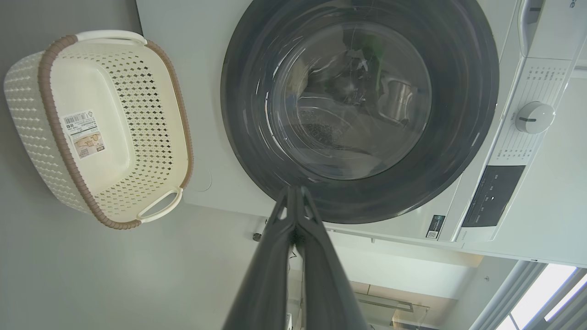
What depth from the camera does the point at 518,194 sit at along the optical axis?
0.376m

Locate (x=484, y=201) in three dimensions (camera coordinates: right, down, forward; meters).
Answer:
(0.345, 0.076, 0.391)

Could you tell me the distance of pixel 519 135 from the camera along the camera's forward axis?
32.7 cm

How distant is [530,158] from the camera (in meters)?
0.342

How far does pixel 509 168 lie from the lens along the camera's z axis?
1.168ft

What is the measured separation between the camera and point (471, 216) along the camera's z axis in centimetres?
41.1

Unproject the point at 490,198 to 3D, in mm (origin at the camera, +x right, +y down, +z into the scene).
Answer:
(352, 68, 386)

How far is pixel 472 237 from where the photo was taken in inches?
17.10

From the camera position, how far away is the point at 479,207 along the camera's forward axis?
1.307 feet

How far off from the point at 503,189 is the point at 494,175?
0.129 ft

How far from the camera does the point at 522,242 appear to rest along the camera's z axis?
1.379 feet

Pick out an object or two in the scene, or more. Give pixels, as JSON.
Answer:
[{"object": "door", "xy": [357, 110]}]
